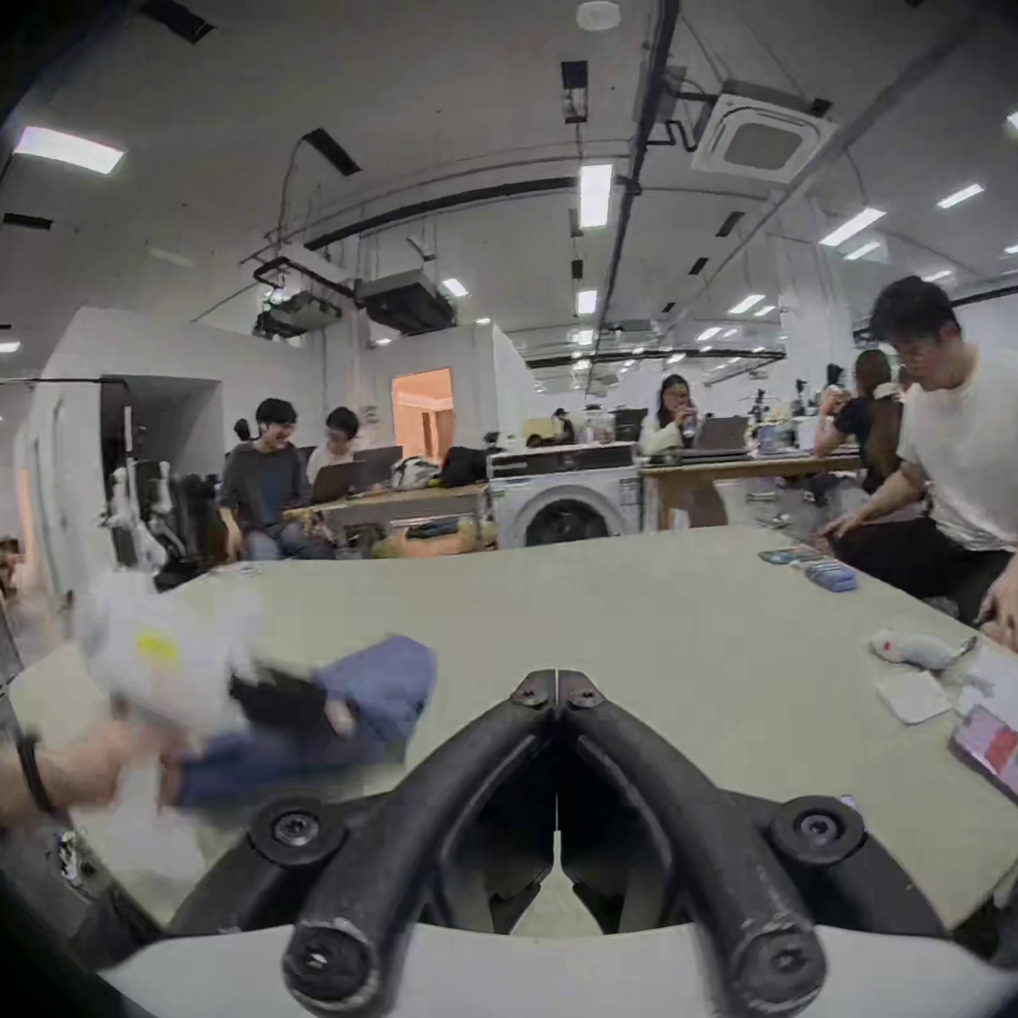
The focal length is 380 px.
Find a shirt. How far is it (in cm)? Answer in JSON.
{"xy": [260, 486], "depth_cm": 160.2}
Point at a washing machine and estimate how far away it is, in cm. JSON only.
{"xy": [557, 493], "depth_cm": 149.7}
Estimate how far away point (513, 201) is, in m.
5.078
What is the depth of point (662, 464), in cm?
150.1
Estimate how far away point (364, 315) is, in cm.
570.9
